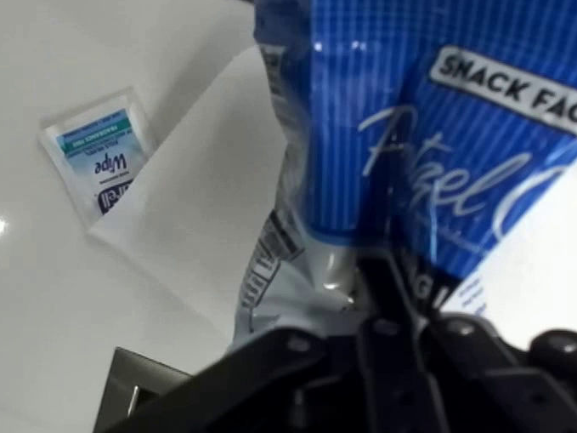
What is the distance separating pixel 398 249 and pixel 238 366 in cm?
4.7

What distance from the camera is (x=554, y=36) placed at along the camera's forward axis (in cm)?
11.0

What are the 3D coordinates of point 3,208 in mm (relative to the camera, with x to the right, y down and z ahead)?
(-145, -4, 315)

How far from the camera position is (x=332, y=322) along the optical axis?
0.474 ft

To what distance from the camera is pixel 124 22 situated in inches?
11.19

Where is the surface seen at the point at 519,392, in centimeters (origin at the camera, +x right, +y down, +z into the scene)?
(3.7, 2.8, 10.0)

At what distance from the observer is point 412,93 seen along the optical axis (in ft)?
0.413

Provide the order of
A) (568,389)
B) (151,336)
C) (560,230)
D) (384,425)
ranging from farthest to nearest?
(151,336) → (560,230) → (568,389) → (384,425)

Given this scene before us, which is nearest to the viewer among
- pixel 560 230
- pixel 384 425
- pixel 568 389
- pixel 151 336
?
pixel 384 425

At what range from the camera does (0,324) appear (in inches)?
13.05

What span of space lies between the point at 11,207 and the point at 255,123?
0.135m

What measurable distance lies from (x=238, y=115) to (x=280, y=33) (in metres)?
0.149

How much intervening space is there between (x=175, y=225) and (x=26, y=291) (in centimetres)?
9.4

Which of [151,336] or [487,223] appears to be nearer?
[487,223]

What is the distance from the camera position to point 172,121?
0.292m

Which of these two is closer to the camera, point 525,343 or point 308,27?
point 308,27

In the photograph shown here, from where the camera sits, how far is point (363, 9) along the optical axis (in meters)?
0.124

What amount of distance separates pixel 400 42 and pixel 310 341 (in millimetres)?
61

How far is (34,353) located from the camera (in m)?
0.333

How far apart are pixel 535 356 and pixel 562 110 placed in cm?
4.9

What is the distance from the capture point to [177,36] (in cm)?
28.2

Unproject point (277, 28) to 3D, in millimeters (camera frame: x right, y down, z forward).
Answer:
(-2, -40, 136)
